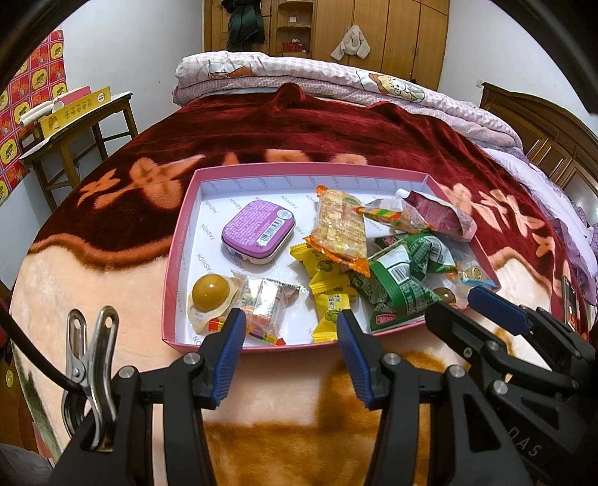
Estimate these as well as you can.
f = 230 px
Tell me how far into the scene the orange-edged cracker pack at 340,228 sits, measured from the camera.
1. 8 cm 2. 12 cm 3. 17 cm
3
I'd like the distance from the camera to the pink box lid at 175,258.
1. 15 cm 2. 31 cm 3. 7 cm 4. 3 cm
1
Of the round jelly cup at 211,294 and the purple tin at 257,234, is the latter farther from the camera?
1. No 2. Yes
2
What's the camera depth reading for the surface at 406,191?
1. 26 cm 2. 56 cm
1
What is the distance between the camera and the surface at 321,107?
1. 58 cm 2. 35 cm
1
